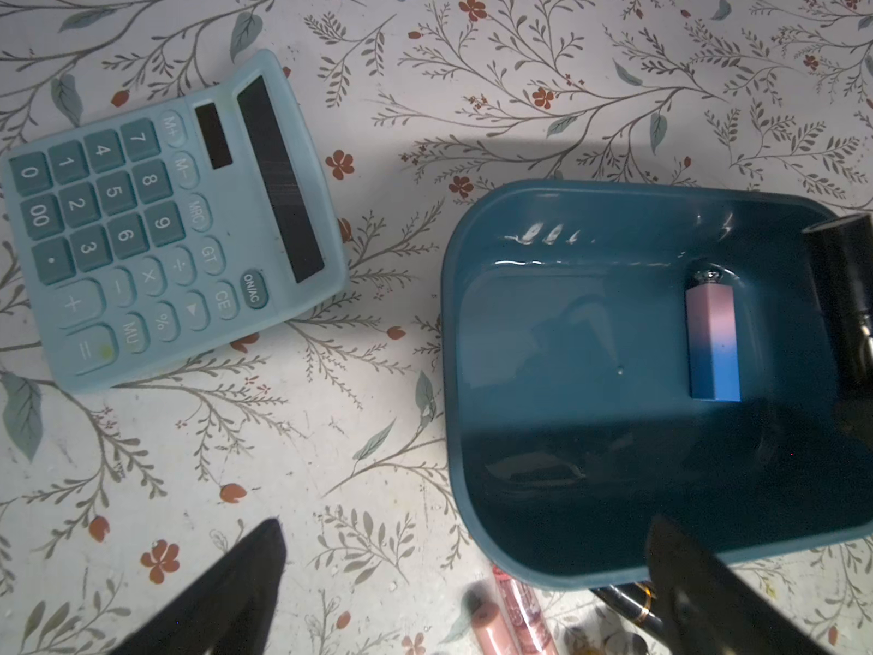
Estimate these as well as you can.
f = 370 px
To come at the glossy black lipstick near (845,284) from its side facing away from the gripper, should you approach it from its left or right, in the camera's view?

right

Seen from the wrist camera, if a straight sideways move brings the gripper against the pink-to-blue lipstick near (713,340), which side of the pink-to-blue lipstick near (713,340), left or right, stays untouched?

right

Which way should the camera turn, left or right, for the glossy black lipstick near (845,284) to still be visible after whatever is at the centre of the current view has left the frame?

right

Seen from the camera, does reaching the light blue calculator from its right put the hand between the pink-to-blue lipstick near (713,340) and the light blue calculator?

yes

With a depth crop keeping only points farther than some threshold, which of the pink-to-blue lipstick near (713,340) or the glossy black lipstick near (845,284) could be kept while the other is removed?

the pink-to-blue lipstick

